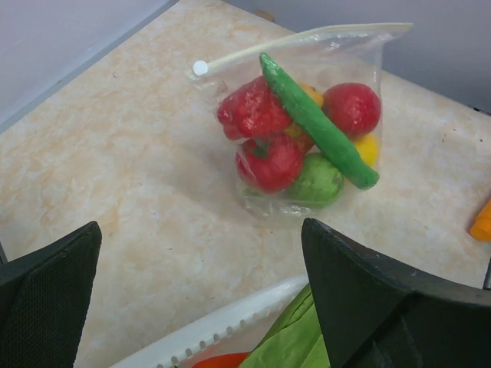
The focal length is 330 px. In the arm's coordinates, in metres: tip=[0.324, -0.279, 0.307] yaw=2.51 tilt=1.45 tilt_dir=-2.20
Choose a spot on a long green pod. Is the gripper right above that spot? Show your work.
Long green pod: at (337, 147)
Where the gripper would land: (204, 334)
Error right in the image ≈ 0.144 m
Error up in the image ≈ 0.164 m
Image right, in the arm's axes = (cos(yaw), sin(yaw)) = (cos(2.51), sin(2.51)) = (-0.807, 0.590)
Image up, in the arm's axes = (-sin(yaw), cos(yaw)) = (-0.590, -0.807)
Move = error right × image right + error up × image up = 0.144 × (-0.807, 0.590) + 0.164 × (-0.590, -0.807) = (-0.213, -0.047) m
Target = tip + move = (0.324, -0.279) + (-0.213, -0.047) = (0.111, -0.326) m
Distance to move = √((-0.213)² + (-0.047)²) = 0.218 m
Lined up (within 0.02 m)? 0.218 ≥ 0.02, so no
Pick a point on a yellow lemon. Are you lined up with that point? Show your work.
Yellow lemon: at (366, 145)
Where the gripper would land: (204, 334)
Error right in the image ≈ 0.190 m
Error up in the image ≈ 0.185 m
Image right, in the arm's axes = (cos(yaw), sin(yaw)) = (cos(2.51), sin(2.51)) = (-0.807, 0.590)
Image up, in the arm's axes = (-sin(yaw), cos(yaw)) = (-0.590, -0.807)
Move = error right × image right + error up × image up = 0.190 × (-0.807, 0.590) + 0.185 × (-0.590, -0.807) = (-0.262, -0.037) m
Target = tip + move = (0.324, -0.279) + (-0.262, -0.037) = (0.062, -0.316) m
Distance to move = √((-0.262)² + (-0.037)²) = 0.265 m
Lined up (within 0.02 m)? 0.265 ≥ 0.02, so no
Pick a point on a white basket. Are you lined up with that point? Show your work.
White basket: at (230, 330)
Where the gripper would land: (204, 334)
Error right in the image ≈ 0.021 m
Error up in the image ≈ -0.020 m
Image right, in the arm's axes = (cos(yaw), sin(yaw)) = (cos(2.51), sin(2.51)) = (-0.807, 0.590)
Image up, in the arm's axes = (-sin(yaw), cos(yaw)) = (-0.590, -0.807)
Move = error right × image right + error up × image up = 0.021 × (-0.807, 0.590) + (-0.020) × (-0.590, -0.807) = (-0.005, 0.029) m
Target = tip + move = (0.324, -0.279) + (-0.005, 0.029) = (0.319, -0.250) m
Distance to move = √((-0.005)² + 0.029²) = 0.029 m
Lined up (within 0.02 m)? 0.029 ≥ 0.02, so no
